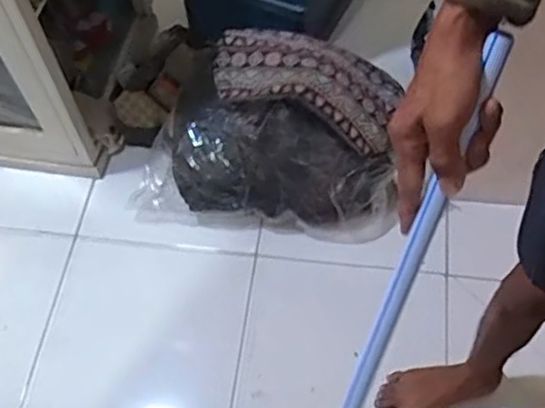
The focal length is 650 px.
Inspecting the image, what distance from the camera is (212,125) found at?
132.7 cm

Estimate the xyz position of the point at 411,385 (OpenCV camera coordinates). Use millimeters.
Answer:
(260, 340, 1220)

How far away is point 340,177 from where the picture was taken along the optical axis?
1.319m

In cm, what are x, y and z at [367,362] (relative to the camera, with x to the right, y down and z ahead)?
(8.5, 14.2, 58.8)

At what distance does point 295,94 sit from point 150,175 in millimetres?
377

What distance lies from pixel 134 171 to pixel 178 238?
0.181 metres

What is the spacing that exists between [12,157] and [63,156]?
4.93 inches

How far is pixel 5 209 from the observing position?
4.918 feet

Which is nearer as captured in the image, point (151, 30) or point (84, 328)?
point (84, 328)

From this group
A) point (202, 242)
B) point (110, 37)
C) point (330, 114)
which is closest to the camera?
point (330, 114)

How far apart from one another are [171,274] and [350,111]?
0.510 metres

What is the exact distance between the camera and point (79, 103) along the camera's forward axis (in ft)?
4.652

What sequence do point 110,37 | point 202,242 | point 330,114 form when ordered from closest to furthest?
point 330,114, point 202,242, point 110,37

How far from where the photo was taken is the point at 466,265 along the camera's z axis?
1233 millimetres

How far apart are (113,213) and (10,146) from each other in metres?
0.278

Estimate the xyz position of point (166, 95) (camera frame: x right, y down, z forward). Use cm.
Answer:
(-23.8, -24.5, 147.3)

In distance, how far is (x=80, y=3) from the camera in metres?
1.535

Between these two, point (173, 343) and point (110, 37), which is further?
point (110, 37)

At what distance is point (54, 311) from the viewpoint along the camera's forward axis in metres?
1.345

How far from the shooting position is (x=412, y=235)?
1.745 ft

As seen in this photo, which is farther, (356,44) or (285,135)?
(356,44)

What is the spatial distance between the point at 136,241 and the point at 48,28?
530 mm

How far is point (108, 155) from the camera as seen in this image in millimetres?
1487
